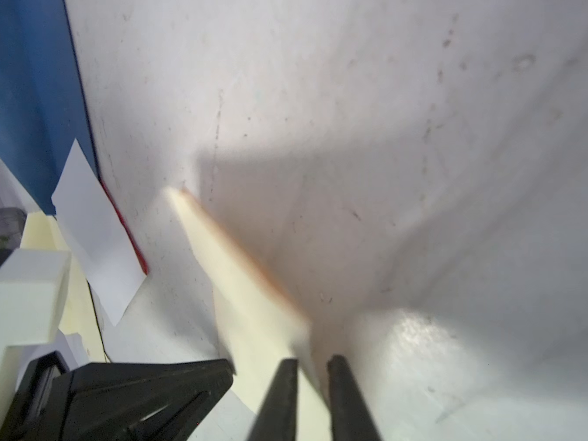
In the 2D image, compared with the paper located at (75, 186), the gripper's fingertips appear lower.
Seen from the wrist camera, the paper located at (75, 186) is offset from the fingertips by 21.7 centimetres left.
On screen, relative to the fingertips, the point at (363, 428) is lower.
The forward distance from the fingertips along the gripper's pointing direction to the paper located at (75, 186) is 18.2 centimetres.
